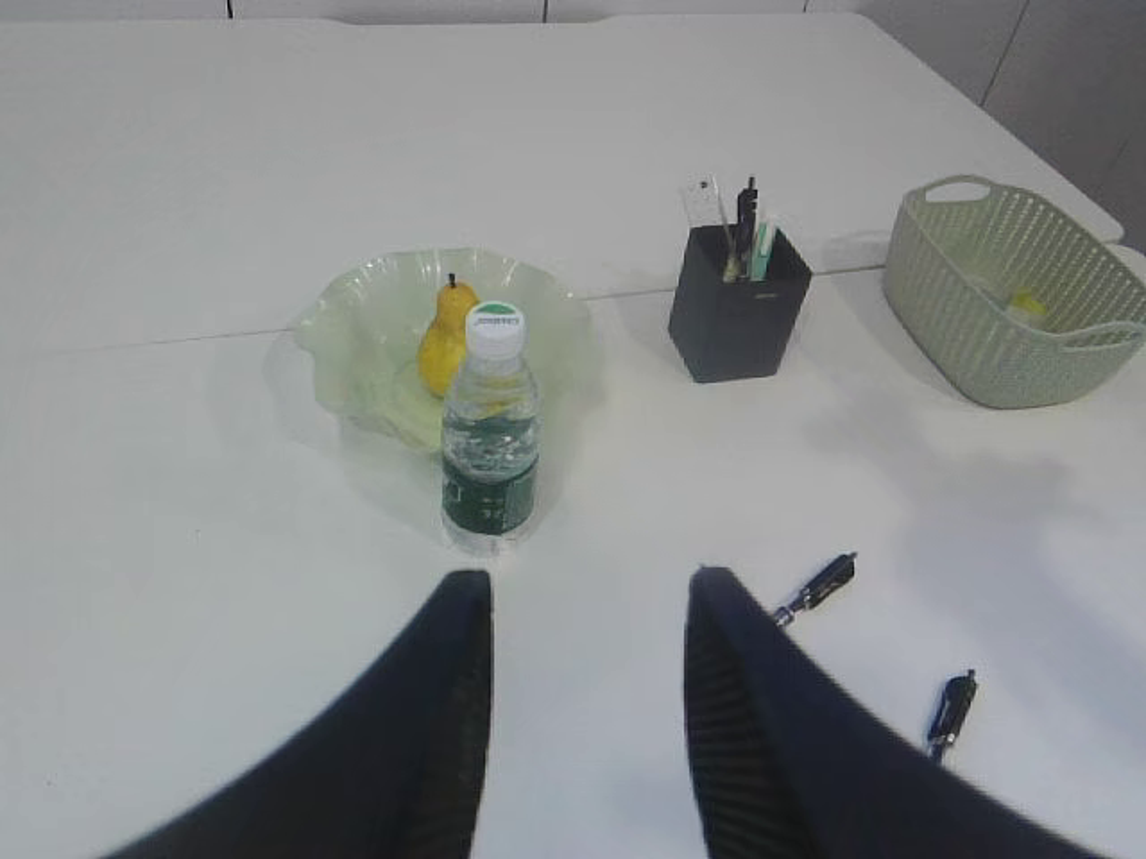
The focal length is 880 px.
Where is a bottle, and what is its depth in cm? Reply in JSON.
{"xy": [491, 428], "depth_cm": 49.6}
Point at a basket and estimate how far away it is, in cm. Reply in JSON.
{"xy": [985, 349], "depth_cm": 69.0}
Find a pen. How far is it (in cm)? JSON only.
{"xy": [957, 698], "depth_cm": 52.4}
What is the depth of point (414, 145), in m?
0.934
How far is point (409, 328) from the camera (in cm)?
70.5
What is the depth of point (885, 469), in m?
0.664
